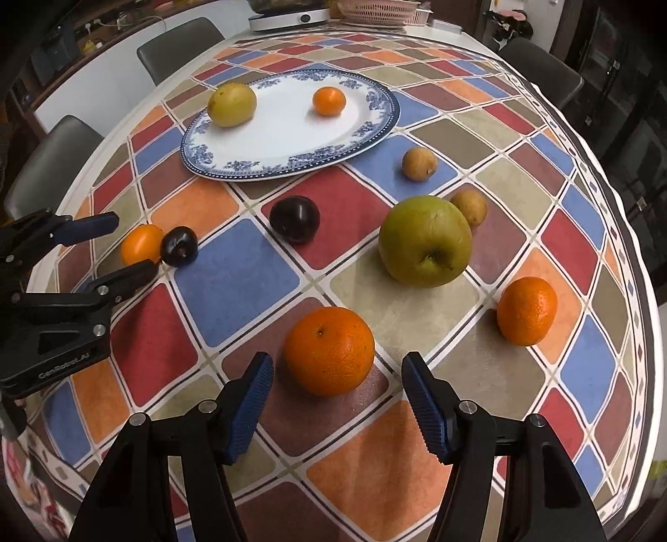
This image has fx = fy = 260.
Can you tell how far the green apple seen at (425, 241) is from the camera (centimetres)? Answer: roughly 11.0 cm
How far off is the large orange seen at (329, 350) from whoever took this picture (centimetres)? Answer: roughly 10.1 cm
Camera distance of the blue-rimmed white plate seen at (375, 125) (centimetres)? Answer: roughly 18.5 cm
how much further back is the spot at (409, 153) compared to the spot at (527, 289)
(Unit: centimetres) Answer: roughly 5.3 cm
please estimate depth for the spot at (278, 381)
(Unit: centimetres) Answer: roughly 12.7 cm
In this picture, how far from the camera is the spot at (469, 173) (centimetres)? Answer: roughly 18.1 cm
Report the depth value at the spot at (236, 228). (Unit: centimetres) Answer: roughly 16.4 cm
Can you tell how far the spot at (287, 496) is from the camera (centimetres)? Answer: roughly 10.2 cm
